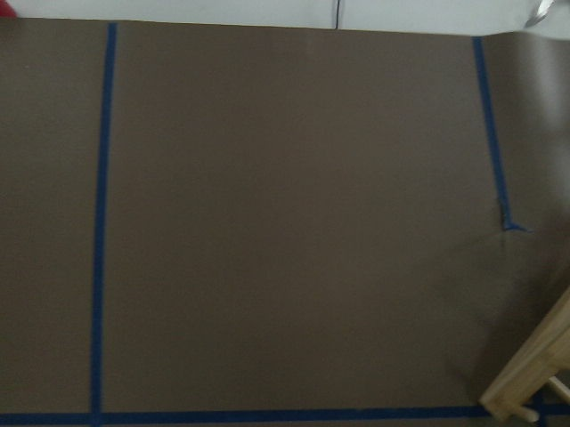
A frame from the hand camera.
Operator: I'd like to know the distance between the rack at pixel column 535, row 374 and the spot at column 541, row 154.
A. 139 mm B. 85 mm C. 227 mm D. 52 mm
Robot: C. 227 mm
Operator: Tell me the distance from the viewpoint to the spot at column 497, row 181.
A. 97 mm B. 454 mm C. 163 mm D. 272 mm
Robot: B. 454 mm
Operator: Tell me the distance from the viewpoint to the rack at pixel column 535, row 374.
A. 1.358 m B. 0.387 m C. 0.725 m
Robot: B. 0.387 m
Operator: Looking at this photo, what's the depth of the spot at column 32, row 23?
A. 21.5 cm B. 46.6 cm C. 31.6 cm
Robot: B. 46.6 cm
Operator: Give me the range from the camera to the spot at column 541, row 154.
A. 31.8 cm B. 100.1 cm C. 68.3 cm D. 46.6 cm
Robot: D. 46.6 cm
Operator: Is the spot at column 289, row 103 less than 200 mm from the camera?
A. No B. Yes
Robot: A. No
